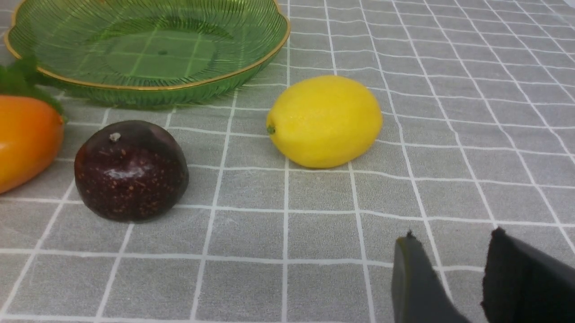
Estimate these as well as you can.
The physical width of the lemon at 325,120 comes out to 8.1 cm.
